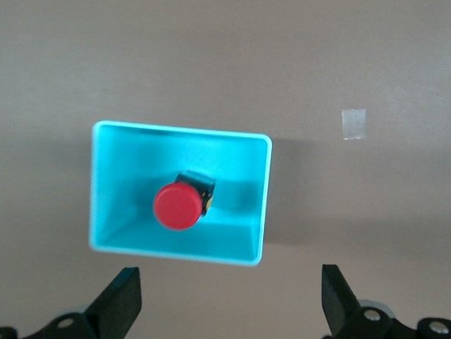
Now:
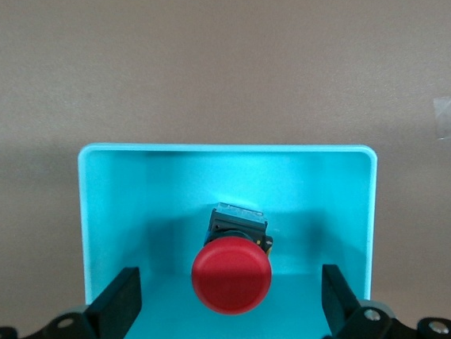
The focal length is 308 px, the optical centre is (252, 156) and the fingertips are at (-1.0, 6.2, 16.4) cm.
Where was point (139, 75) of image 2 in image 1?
[139, 78]
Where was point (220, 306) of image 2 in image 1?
[168, 223]
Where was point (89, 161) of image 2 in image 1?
[100, 131]
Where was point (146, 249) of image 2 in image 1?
[135, 198]
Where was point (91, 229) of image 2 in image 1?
[98, 175]
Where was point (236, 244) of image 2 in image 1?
[180, 187]
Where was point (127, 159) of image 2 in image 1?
[126, 133]
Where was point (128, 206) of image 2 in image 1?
[124, 165]
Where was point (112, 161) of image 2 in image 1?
[116, 133]
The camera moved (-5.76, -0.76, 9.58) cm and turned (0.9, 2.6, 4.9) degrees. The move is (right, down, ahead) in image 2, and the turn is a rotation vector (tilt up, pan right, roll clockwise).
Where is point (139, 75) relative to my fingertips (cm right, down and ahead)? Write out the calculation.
Same point in image 1: (139, 78)
Lens distortion: small
Corrected for the turn = (139, 78) rotated by (-0.9, -2.6, -4.9) degrees = (117, 92)
Disparity in x = 117 − 139 = -22 px
Pixels from centre = 117 − 252 = -135 px
Depth = (focal length × move right − pixels from centre × move ahead) / disparity = (308 × (-5.76) − (-135) × 9.58) / (-22) = (-1774.08 − (-1293.3)) / (-22) = -480.78 / (-22) = 21.9 cm
Right of the camera = (x − centre x) × depth / focal length = (139 − 252) × 21.9 / 308 = -8.0 cm
Down from the camera = (y − centre y) × depth / focal length = (75 − 156) × 21.9 / 308 = -5.8 cm
From the fingertips = (right, down, depth) − fingertips = (-8.0, -5.8, 21.9) − (-1.0, 6.2, 16.4) = (-7.0, -12.0, 5.5) cm
Between the fingers? no
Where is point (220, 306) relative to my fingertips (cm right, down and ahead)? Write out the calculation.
Same point in image 1: (168, 223)
Lens distortion: small
Corrected for the turn = (168, 223) rotated by (-0.9, -2.6, -4.9) degrees = (159, 237)
Disparity in y = 237 − 306 = -69 px
Pixels from centre = 237 − 156 = 81 px
Depth = (focal length × move down − pixels from centre × move ahead) / disparity = (308 × (-0.76) − 81 × 9.58) / (-69) = (-234.08 − 775.98) / (-69) = -1010.06 / (-69) = 14.6 cm
Right of the camera = (x − centre x) × depth / focal length = (220 − 252) × 14.6 / 308 = -1.5 cm
Down from the camera = (y − centre y) × depth / focal length = (306 − 156) × 14.6 / 308 = 7.1 cm
From the fingertips = (right, down, depth) − fingertips = (-1.5, 7.1, 14.6) − (-1.0, 6.2, 16.4) = (-0.5, 0.9, -1.8) cm
Between the fingers? yes
